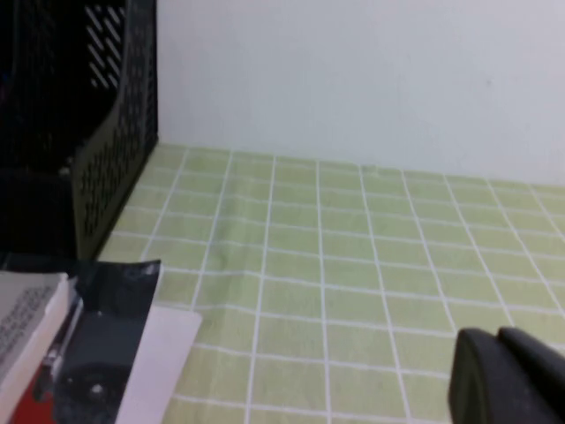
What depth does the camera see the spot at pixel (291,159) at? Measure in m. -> 0.568 meters
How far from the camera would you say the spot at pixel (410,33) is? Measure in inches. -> 19.9 inches
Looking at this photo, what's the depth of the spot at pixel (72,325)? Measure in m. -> 0.301 meters
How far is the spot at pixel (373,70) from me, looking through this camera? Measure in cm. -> 52.5 centimeters
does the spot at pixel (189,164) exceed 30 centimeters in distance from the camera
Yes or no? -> Yes
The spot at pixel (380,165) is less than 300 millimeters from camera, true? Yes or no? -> No
